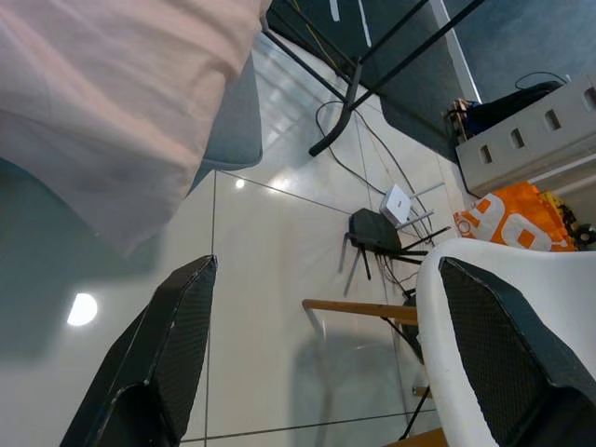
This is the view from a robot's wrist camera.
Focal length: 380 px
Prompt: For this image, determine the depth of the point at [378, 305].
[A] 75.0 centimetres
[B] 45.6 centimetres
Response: [A] 75.0 centimetres

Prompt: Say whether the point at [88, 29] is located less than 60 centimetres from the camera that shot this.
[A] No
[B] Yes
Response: [B] Yes

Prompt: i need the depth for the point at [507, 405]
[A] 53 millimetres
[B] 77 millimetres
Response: [B] 77 millimetres

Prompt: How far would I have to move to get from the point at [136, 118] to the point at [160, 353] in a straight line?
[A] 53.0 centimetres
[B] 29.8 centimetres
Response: [B] 29.8 centimetres

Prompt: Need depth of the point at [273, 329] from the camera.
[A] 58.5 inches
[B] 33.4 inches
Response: [B] 33.4 inches

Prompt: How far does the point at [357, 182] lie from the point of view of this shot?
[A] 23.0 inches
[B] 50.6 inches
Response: [B] 50.6 inches

